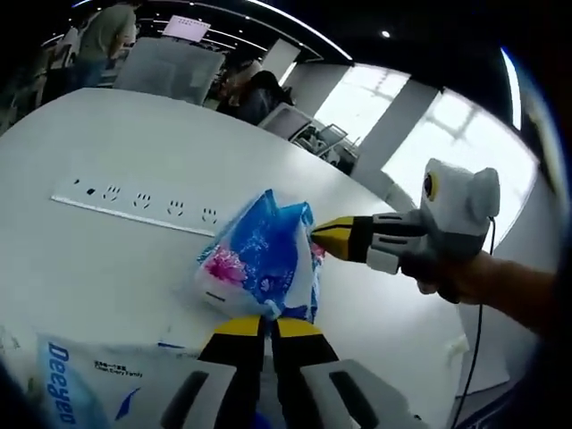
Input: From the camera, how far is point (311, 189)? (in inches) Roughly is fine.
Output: 18
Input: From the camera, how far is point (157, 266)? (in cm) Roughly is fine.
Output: 15
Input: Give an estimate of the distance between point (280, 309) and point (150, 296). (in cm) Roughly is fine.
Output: 11
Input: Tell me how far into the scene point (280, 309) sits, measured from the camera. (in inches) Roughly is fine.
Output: 4
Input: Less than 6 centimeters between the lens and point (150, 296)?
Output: No.
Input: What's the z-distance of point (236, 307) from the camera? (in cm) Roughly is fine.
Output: 12
